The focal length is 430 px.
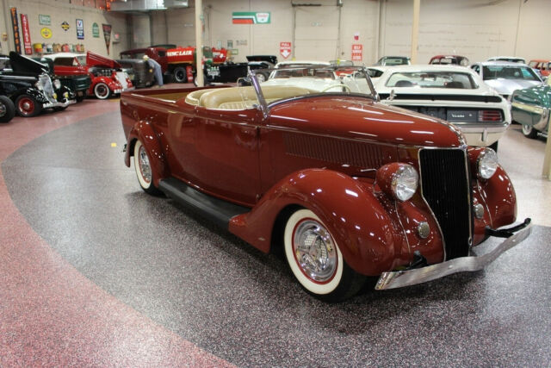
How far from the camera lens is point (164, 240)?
3.61 m

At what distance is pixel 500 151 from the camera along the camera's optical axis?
23.5ft

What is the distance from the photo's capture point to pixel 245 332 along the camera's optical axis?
2363 millimetres

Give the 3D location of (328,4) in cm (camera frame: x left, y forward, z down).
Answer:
(-262, 2152, -887)

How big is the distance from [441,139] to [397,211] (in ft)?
1.73

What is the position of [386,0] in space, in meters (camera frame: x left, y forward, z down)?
(-5.37, 21.11, -8.91)

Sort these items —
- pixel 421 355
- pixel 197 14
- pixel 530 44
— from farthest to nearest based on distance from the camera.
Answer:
pixel 530 44 > pixel 197 14 > pixel 421 355

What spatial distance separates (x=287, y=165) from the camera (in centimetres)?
301

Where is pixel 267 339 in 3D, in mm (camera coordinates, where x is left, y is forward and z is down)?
(43, 2297, 824)

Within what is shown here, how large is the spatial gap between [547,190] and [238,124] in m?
3.81

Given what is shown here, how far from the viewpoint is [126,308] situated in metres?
2.59

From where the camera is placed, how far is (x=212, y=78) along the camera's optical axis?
62.7 ft

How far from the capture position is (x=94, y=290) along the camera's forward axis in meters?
2.81

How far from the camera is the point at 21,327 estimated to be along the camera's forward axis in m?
2.41

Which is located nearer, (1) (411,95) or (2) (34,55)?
(1) (411,95)

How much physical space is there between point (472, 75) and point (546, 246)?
165 inches

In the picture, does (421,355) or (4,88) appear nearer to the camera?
(421,355)

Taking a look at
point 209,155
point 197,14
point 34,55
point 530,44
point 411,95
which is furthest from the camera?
point 530,44

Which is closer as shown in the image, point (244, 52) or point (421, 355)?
point (421, 355)

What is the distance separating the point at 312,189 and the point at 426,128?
0.78 metres

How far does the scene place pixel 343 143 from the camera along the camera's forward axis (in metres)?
2.74

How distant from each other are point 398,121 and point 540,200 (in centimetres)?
289

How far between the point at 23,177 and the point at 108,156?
4.57ft
